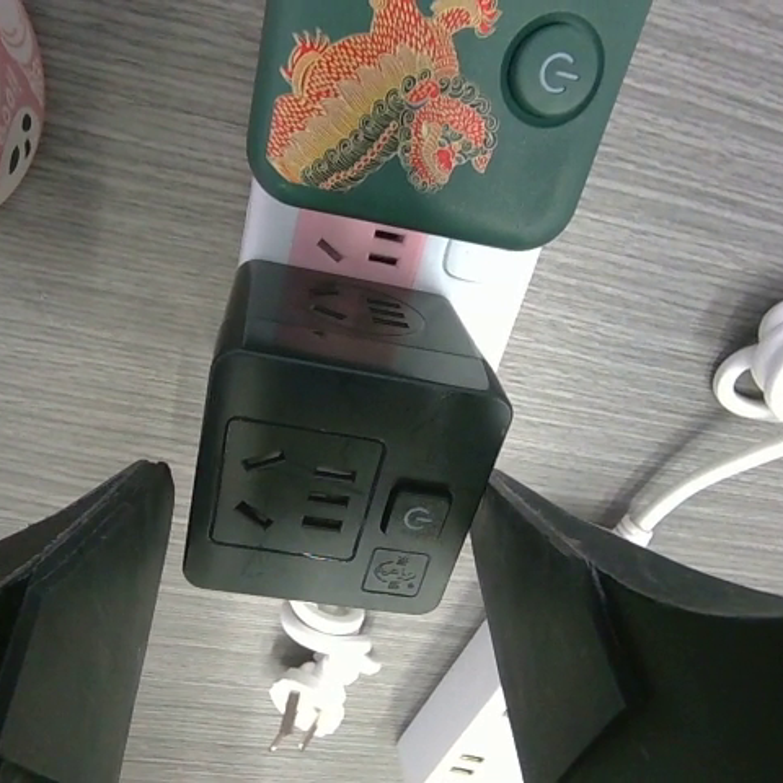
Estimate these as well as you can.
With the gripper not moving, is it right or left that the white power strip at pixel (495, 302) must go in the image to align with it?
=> left
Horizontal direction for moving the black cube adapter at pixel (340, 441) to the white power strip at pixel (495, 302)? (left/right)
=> right
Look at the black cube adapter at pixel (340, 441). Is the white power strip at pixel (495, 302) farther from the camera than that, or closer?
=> farther
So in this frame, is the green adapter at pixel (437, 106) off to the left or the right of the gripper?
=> right
